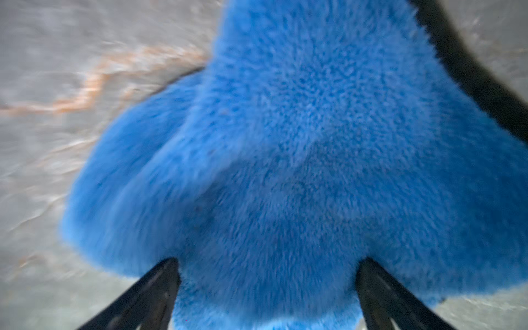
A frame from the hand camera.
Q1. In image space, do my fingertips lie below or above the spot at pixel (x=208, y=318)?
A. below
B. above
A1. B. above

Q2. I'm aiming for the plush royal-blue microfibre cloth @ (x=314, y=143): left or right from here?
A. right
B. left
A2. A. right

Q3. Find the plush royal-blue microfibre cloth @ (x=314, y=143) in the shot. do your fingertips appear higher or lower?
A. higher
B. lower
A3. B. lower

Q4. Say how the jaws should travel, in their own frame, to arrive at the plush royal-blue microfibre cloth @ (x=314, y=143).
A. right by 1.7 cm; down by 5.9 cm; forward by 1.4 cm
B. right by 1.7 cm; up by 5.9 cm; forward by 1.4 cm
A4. B. right by 1.7 cm; up by 5.9 cm; forward by 1.4 cm

